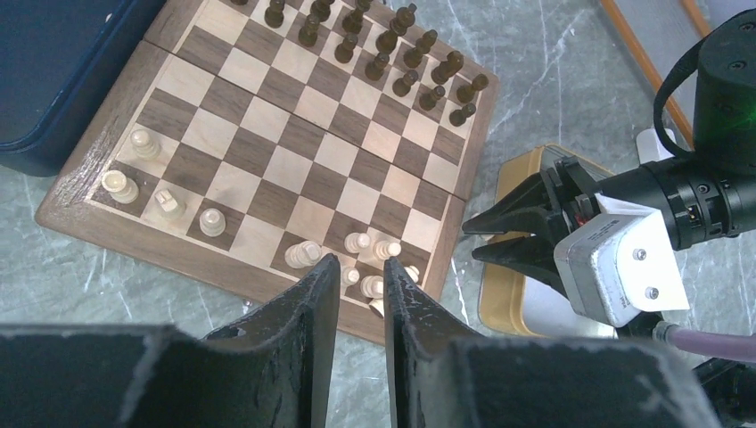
Question: The navy tray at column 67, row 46, relative to the gripper: left side or right side? Reply in plain English.
Answer: To grasp the navy tray, the jaws have to slide left.

Question: How long is a straight line from the fingertips to the square wooden chessboard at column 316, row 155? Reply in plain English.
Answer: The square wooden chessboard lies roughly 7.0 inches from the fingertips.

Question: How far is the navy tray in front of your fingers, counting only the direction they point? Reply in plain English.
Answer: The navy tray lies ahead of the gripper tips, along the gripper axis, by 5.5 inches.

